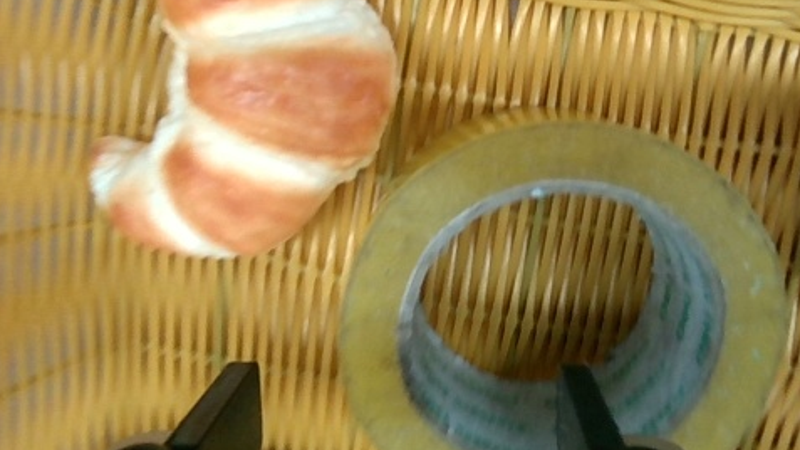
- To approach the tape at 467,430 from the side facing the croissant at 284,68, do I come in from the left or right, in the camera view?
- left
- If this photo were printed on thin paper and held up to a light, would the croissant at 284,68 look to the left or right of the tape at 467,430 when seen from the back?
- right
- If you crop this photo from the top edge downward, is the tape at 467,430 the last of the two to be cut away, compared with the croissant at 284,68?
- yes
